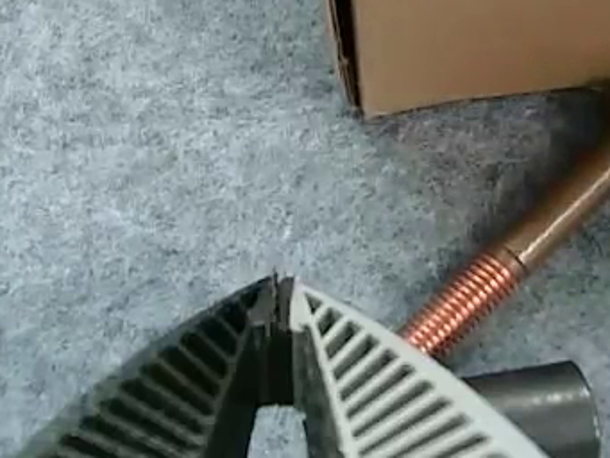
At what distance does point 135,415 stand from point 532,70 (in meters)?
0.096

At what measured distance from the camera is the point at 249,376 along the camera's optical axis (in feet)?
0.375

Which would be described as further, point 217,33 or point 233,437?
point 217,33

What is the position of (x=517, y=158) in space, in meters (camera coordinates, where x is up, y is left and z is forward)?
(0.014, -0.042, 0.157)

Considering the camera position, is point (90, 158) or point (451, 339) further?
point (90, 158)

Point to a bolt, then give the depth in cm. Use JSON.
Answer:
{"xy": [564, 206], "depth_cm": 14.6}

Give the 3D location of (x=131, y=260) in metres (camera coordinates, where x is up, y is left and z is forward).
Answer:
(-0.006, 0.034, 0.160)

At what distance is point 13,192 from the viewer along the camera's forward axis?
6.57 inches

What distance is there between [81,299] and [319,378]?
0.070 meters

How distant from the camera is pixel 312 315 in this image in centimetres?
11.7

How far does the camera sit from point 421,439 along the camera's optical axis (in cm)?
9.2

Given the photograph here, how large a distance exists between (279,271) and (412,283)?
2.5 centimetres

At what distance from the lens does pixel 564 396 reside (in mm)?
131

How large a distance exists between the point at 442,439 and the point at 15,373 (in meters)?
0.095

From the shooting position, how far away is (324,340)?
0.110m

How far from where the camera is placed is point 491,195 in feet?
0.511

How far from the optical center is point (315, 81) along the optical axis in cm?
16.7

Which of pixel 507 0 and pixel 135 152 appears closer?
pixel 507 0
